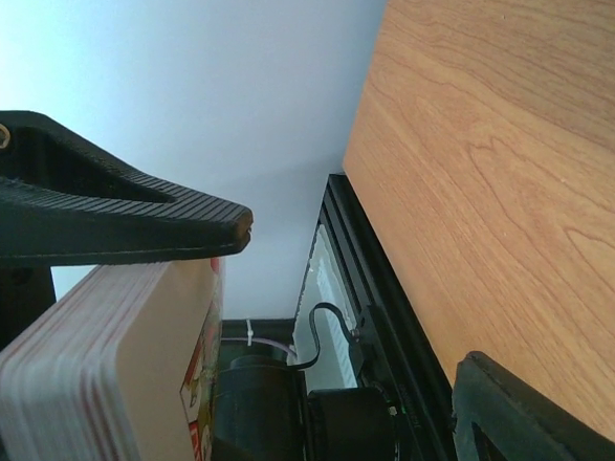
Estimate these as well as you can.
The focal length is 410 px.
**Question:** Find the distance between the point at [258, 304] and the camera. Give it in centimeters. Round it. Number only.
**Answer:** 65

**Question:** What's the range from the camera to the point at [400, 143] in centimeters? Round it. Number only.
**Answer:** 32

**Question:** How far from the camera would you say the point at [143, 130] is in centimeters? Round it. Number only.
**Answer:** 45

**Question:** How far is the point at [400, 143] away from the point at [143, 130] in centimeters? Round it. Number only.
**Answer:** 29

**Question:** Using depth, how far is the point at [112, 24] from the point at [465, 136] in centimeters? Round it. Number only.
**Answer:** 34

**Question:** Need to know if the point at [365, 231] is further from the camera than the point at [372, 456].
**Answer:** Yes.

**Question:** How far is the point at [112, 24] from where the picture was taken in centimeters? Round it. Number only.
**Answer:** 38

